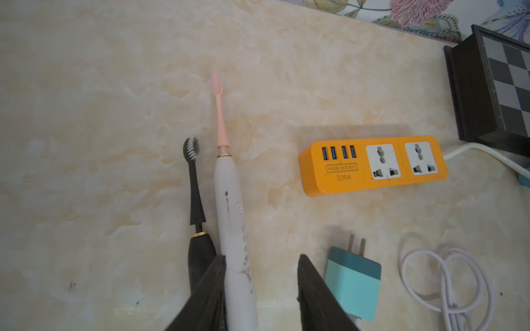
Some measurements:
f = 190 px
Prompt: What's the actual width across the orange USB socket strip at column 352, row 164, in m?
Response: 0.048 metres.

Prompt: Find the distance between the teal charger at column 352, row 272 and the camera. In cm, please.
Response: 15.7 centimetres.

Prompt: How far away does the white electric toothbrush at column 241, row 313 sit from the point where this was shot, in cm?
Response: 13.7 centimetres.

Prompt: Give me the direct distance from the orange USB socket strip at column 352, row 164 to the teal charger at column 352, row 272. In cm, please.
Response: 8.9 centimetres.

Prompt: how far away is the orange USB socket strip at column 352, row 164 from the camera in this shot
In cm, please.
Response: 18.0 centimetres.

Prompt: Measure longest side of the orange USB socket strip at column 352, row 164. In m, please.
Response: 0.160 metres.

